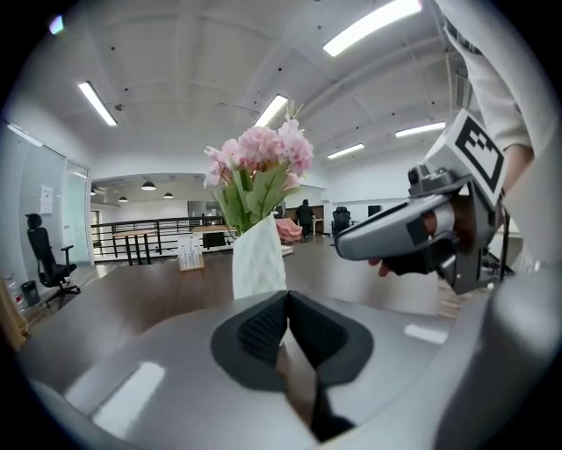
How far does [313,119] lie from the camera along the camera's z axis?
2876 mm

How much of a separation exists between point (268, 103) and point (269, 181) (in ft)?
11.586

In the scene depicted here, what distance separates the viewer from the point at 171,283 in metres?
0.341

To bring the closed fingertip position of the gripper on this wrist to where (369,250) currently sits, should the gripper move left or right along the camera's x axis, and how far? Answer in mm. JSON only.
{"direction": "right", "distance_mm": 62}

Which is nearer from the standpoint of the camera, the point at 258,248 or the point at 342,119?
the point at 258,248

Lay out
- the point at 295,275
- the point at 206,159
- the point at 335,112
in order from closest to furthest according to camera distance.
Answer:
the point at 295,275
the point at 335,112
the point at 206,159

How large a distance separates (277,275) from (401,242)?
0.408ft

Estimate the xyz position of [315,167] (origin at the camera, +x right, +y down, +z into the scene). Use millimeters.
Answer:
(1265, -2302, 5002)

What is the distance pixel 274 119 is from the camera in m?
2.899

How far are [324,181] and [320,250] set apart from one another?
5.202 meters

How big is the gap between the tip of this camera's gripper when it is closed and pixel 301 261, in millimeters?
486

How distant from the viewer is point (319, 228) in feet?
19.729

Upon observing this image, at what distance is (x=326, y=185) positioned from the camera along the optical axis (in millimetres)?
5379

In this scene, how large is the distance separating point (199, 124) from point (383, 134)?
203.67 inches

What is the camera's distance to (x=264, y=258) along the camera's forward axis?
0.139 metres

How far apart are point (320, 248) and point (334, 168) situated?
5.290 metres

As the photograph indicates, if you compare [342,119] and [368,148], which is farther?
[368,148]

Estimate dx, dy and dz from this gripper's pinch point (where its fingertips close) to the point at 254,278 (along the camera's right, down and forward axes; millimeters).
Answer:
(-40, 4, 25)

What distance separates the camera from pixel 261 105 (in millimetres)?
2439

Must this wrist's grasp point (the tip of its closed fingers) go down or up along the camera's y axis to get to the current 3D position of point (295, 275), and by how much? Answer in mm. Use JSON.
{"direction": "down", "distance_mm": 123}

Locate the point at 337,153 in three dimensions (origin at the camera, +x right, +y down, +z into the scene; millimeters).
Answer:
(1597, -2134, 3528)

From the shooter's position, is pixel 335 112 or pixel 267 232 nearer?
pixel 267 232

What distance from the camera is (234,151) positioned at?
0.126 meters

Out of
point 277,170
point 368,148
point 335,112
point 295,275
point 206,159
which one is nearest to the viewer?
point 277,170

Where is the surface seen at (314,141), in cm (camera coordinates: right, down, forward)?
(99.0, -270.7, 381.6)

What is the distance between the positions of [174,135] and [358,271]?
4.343 metres

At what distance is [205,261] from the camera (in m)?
0.566
